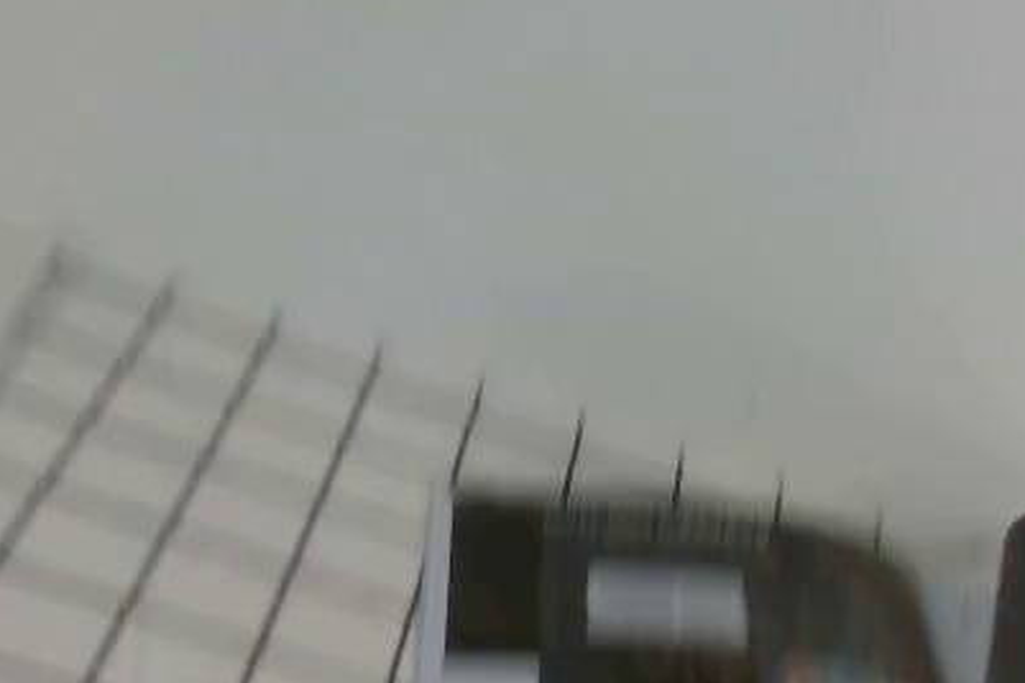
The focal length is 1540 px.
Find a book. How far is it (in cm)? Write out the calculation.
Location: (642, 663)
Edge pixels: (417, 661), (934, 661)
Size in pixels = 934 - 417 = 517 px
True size: about 21.7 cm
Depth = focal length * true size / size in pixels = 1540 * 21.7 / 517 = 64.6 cm
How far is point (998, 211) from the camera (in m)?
0.591
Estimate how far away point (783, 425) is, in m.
0.684
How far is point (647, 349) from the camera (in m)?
0.668
